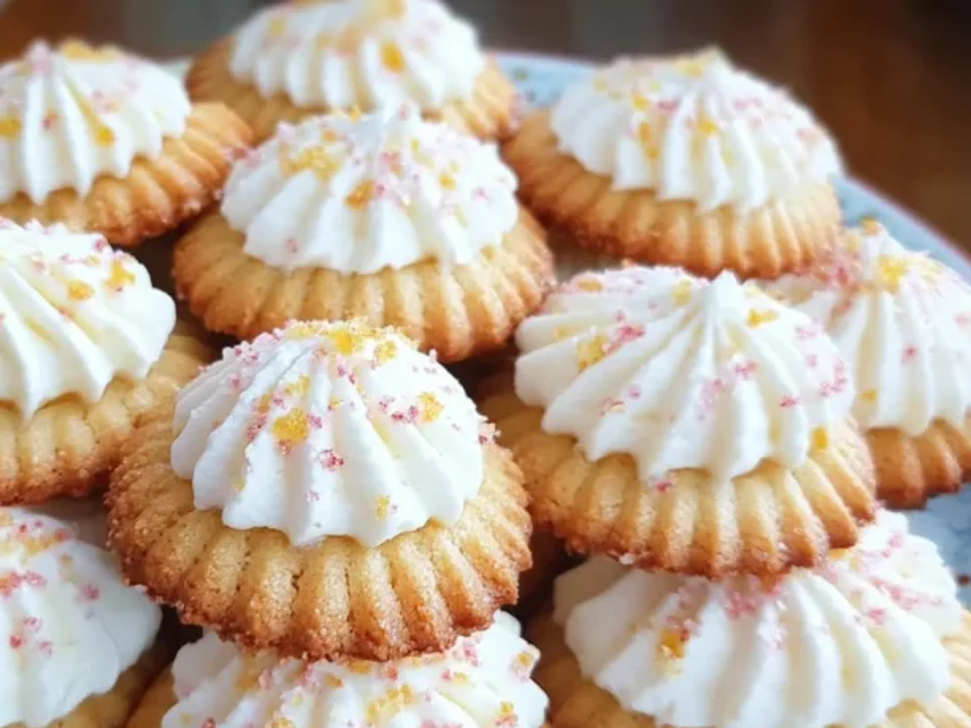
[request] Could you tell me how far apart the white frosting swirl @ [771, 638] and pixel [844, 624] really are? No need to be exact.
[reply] about 0.01m
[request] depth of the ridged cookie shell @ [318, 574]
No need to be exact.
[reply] about 0.26m
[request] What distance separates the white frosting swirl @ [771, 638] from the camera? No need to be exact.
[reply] about 0.28m
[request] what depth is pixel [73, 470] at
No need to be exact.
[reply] about 0.29m
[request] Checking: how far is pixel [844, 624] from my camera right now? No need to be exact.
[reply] about 0.29m
